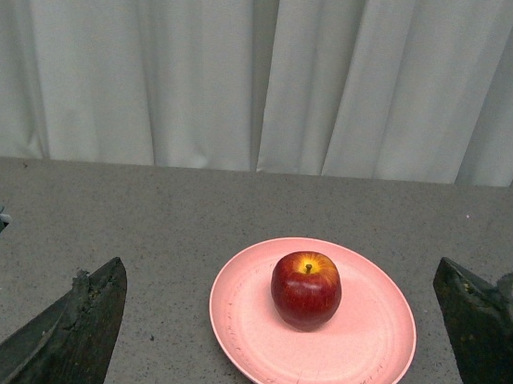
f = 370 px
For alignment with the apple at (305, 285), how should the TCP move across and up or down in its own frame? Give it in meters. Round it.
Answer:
Right by 0.05 m and down by 0.20 m
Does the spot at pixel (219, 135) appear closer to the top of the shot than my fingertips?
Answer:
Yes
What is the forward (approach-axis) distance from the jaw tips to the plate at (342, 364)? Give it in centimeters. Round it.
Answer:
Around 17 cm
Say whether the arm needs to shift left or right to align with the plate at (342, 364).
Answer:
Right
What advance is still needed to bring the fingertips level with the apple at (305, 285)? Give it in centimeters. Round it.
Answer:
Around 21 cm
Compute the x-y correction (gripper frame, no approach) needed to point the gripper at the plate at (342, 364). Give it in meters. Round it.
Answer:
Right by 0.09 m and down by 0.27 m
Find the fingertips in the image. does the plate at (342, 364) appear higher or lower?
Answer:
Lower
